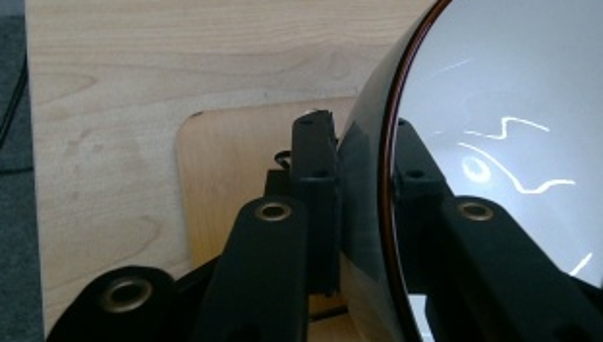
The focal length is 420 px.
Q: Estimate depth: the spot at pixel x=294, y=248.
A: Close to 0.069 meters.
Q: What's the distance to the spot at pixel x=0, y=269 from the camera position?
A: Roughly 0.705 meters.
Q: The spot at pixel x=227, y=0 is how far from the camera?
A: Approximately 0.196 meters.
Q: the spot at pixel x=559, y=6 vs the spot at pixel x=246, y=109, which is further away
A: The more distant is the spot at pixel x=246, y=109.
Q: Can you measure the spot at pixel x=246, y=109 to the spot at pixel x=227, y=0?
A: The distance is about 0.057 meters.
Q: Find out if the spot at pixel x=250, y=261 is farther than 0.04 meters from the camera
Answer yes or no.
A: Yes.
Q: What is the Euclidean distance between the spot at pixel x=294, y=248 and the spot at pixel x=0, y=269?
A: Around 0.816 meters, point to point.
